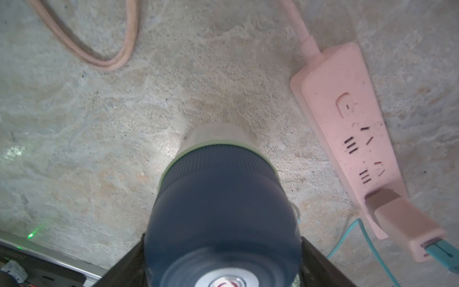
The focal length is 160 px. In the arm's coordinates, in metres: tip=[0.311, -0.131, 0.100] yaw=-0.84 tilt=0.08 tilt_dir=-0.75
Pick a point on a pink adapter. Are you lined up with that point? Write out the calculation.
Pink adapter: pixel (332, 88)
Spot straight below the gripper: (216, 161)
Error right in the image ~ 0.087 m
Error up in the image ~ 0.073 m
Image right, in the arm's axes = (cos(yaw), sin(yaw)) = (cos(-0.84), sin(-0.84)) = (0.667, -0.745)
Image up, in the arm's axes = (-sin(yaw), cos(yaw)) = (0.745, 0.667)
Move = error right * image right + error up * image up = 0.087 * (0.667, -0.745) + 0.073 * (0.745, 0.667) = (0.112, -0.016) m
Target = tip + move = (0.311, -0.131) + (0.112, -0.016) = (0.423, -0.147) m
Length of the move = sqrt(0.112**2 + (-0.016)**2) = 0.113 m
Lined up (within 0.02 m)? 0.113 >= 0.02, so no
